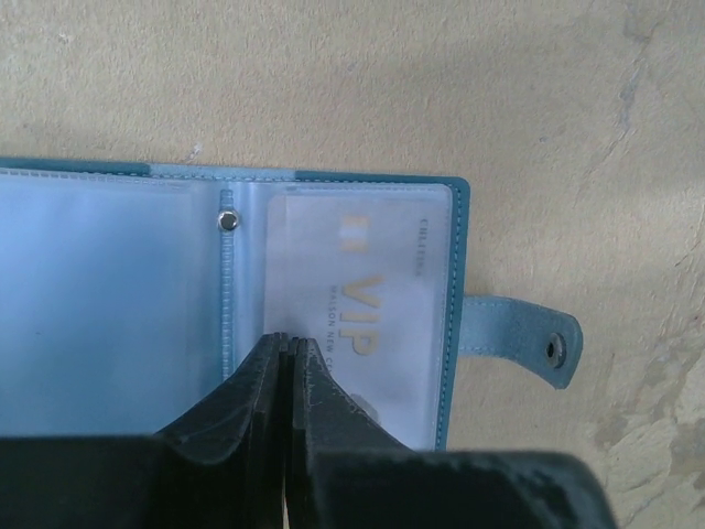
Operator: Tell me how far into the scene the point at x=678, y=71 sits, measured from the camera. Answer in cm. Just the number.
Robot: 18.0
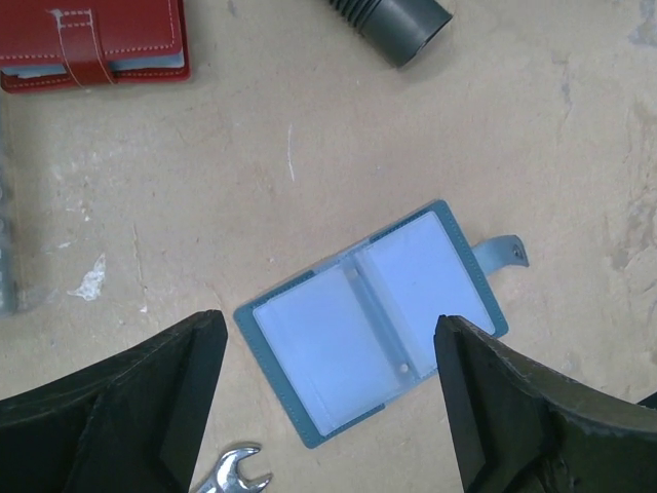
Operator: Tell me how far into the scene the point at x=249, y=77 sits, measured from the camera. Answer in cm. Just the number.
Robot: 28.6
